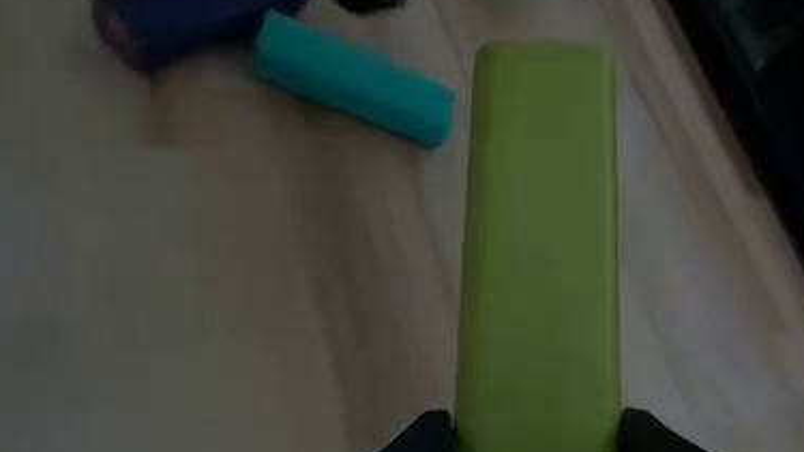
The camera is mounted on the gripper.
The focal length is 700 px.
Operator: How much jaw opening does the cyan block at (352, 80) require, in millimeters? No need to be exact. Leave out the unit.
Robot: 26
Operator: The length of the cyan block at (352, 80) is what, in millimeters? No need to be exact. Leave out the unit.
Robot: 76
Operator: Between the cyan block at (352, 80) and the purple block at (202, 3), how far is it, in millimeters? No need to be exact. Leave out the unit.
Robot: 56
Operator: Could you estimate how far the cyan block at (352, 80) is from the camera, in millimeters? No need to be exact. Leave out the unit.
Robot: 253
